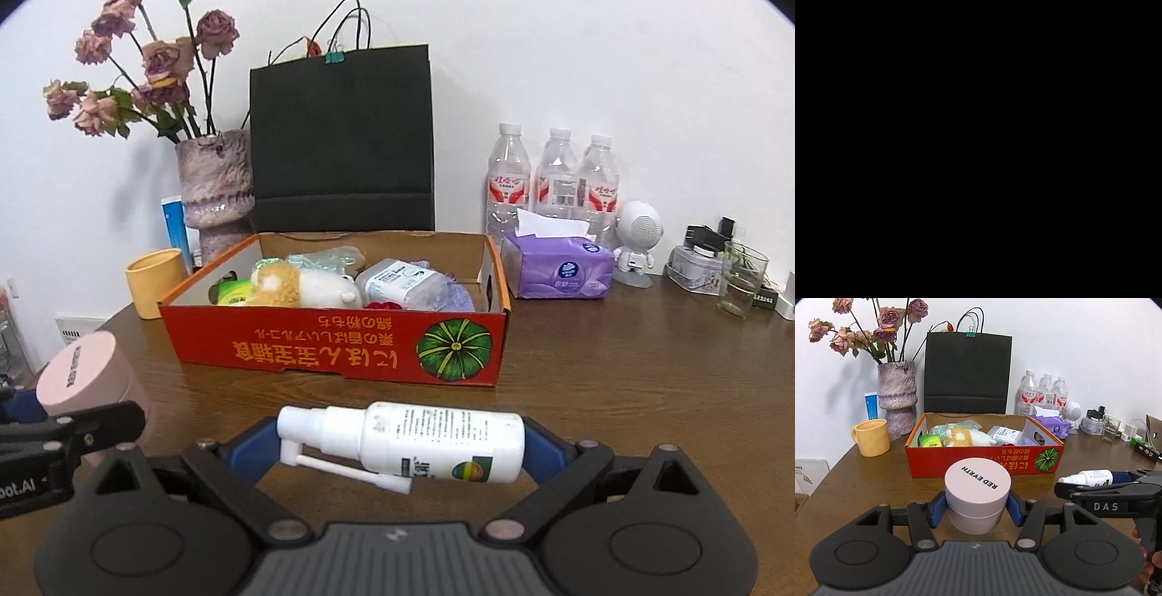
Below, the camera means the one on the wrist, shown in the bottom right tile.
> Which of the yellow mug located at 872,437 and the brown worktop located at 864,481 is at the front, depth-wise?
The brown worktop
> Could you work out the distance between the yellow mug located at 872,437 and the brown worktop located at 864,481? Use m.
0.12 metres
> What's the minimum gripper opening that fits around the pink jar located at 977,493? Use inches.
2 inches
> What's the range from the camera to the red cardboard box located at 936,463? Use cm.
32 centimetres
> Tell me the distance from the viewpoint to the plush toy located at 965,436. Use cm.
37 centimetres
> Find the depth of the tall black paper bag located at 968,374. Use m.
0.46 metres
